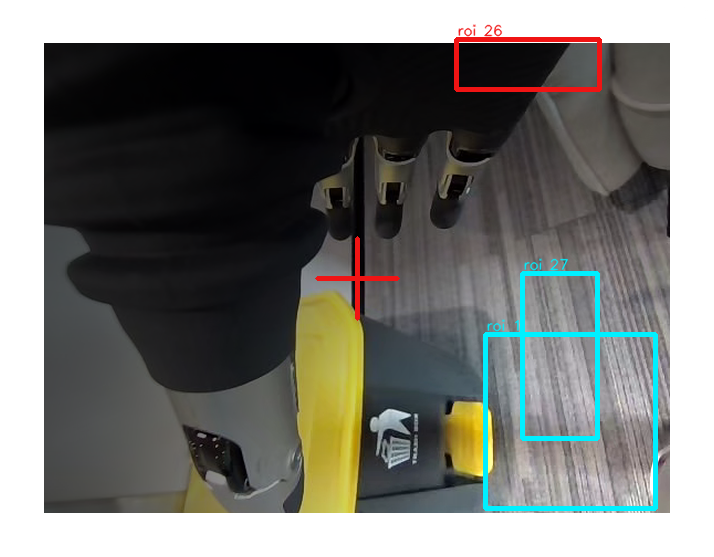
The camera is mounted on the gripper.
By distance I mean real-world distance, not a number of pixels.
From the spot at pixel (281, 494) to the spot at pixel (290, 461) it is 0.8 cm.
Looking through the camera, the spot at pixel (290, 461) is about 7.2 cm away.
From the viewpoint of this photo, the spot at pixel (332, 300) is 39.2 cm away.
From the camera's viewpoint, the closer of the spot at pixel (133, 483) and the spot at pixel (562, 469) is the spot at pixel (133, 483).
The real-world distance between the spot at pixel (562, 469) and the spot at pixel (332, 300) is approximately 45.5 cm.
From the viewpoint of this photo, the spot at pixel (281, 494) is 7.2 cm away.
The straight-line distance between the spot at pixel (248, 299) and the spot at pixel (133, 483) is 55.5 cm.
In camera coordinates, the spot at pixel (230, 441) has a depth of 6.2 cm.
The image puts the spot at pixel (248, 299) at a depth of 5.5 cm.
